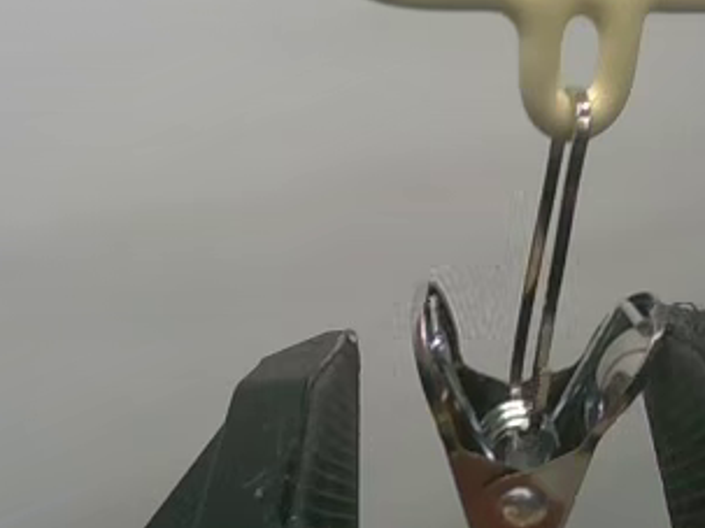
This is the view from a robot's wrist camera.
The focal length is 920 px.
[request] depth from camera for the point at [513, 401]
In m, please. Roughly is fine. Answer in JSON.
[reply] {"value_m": 0.11}
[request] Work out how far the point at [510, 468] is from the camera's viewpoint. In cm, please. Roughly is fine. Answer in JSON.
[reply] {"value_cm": 11}
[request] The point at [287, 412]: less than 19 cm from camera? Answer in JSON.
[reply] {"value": true}
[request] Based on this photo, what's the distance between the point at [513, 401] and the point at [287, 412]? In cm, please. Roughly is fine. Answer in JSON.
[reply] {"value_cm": 4}
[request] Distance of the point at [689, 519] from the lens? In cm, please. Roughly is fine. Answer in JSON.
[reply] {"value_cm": 8}
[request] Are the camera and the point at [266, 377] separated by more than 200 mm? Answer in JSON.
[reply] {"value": false}
